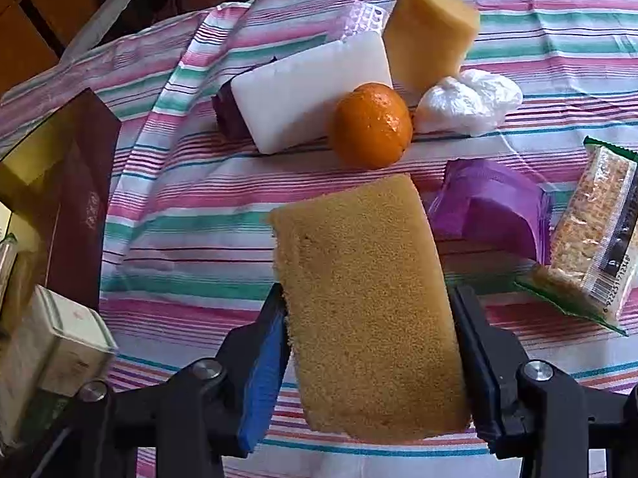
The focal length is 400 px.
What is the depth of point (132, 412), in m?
0.063
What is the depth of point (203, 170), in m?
0.274
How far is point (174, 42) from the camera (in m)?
0.417
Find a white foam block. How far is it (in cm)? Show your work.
Pixel: (288, 98)
Edges: (243, 118), (388, 66)
Apparent size = sqrt((388 - 243)**2 + (118 - 66)**2) = 154 px
Actual size ~ 9.7 cm
Distance from the camera = focal length * actual size / apparent size = 400 * 9.7 / 154 = 25.2 cm
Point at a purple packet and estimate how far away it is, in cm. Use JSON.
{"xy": [485, 202], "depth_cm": 17.9}
